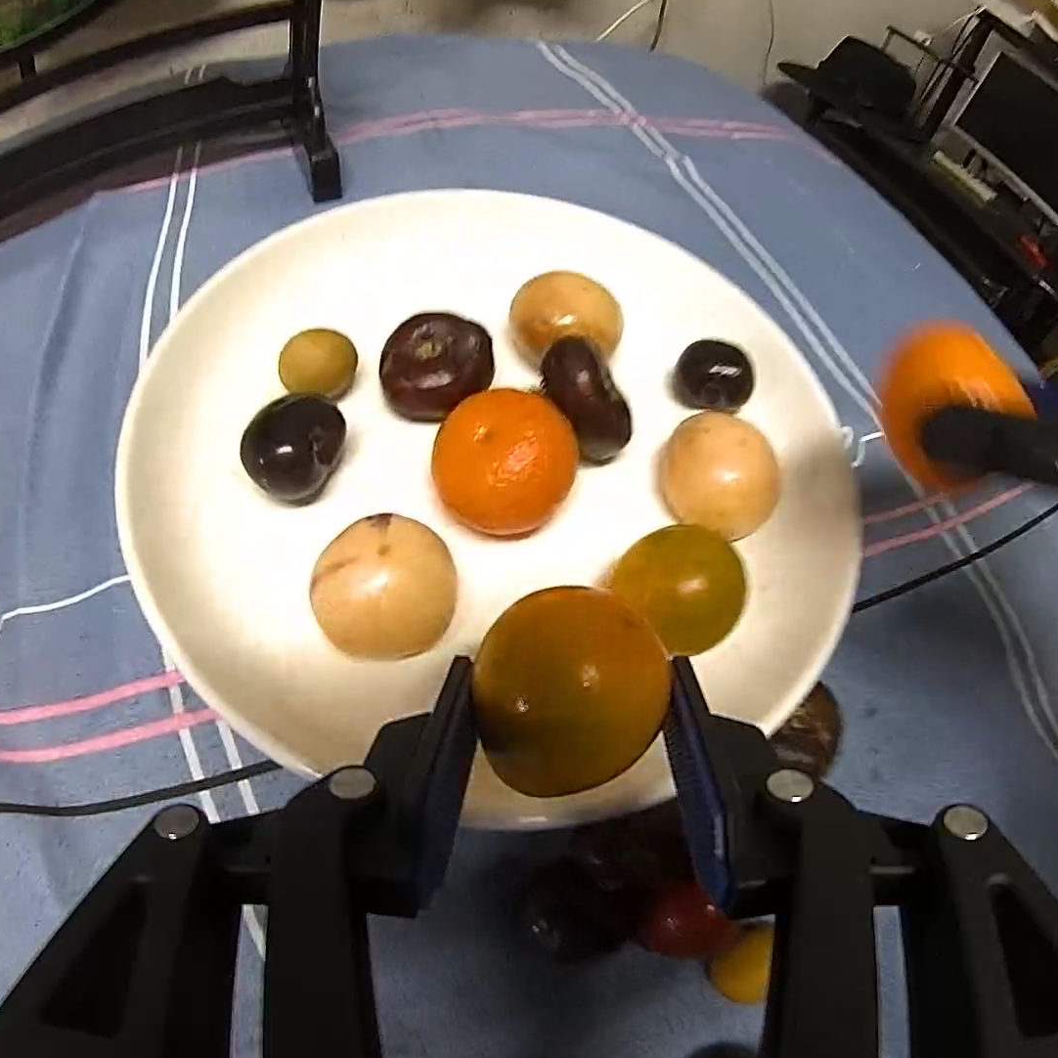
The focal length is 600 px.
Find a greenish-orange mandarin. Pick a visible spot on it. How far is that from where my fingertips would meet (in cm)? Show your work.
Where the fingertips would meet: pixel (565, 673), depth ≈ 13.1 cm
Greenish-orange mandarin: pixel (569, 690), depth ≈ 9.9 cm
Forward = object depth - fingertip depth = 9.9 - 13.1 = -3.2 cm
Right of the fingertips ≈ 0.1 cm
Down from the fingertips ≈ -0.5 cm
Straight-line distance = √(forward² + right² + down²) = √((-3.2)² + 0.1² + (-0.5)²) = 3.2 cm
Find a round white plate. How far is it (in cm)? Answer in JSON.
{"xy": [178, 505], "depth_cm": 15.9}
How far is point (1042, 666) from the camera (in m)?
0.22
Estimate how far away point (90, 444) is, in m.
0.18
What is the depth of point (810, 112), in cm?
95.6
